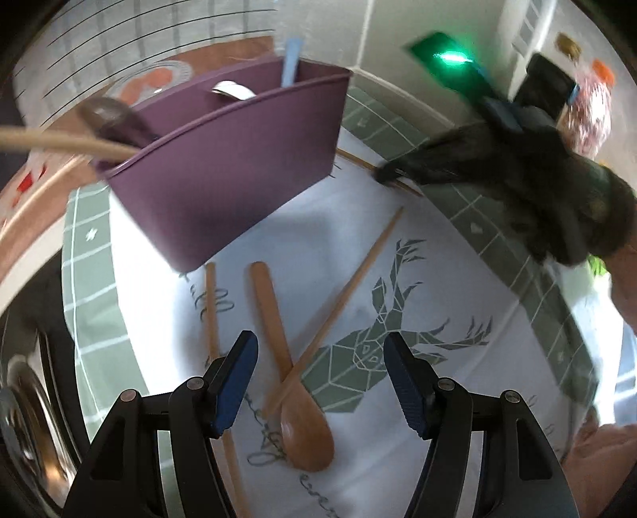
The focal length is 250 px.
[INFO] farthest of the point at (354,473) and the point at (456,99): The point at (456,99).
[INFO] which farther the point at (245,115) vs the point at (177,377): The point at (177,377).
[INFO] distance from the point at (245,115) to the point at (354,473): 21.8cm.
[INFO] the point at (218,142) or the point at (207,85) farther away: The point at (207,85).
[INFO] camera depth of the point at (278,232): 19.3cm.
